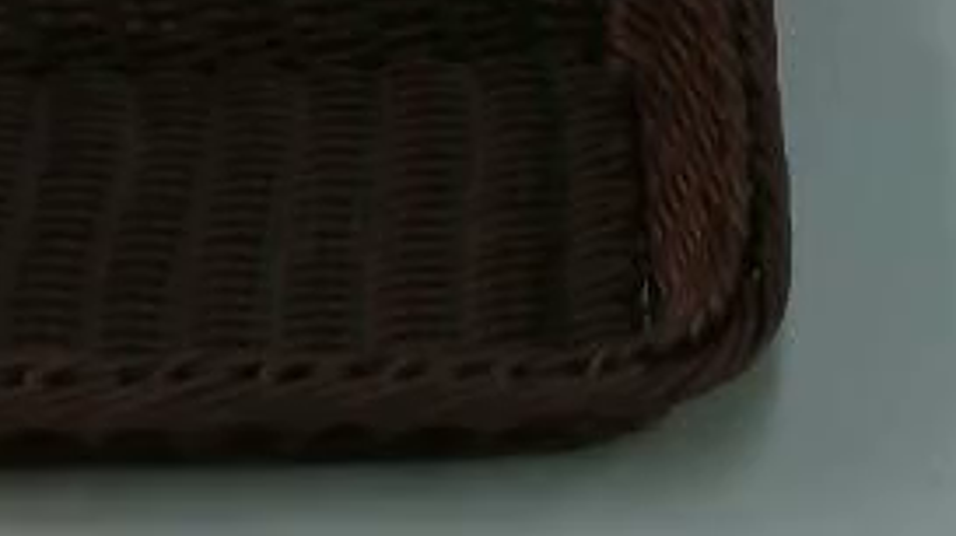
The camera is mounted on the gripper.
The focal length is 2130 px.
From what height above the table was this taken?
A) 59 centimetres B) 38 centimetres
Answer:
B) 38 centimetres
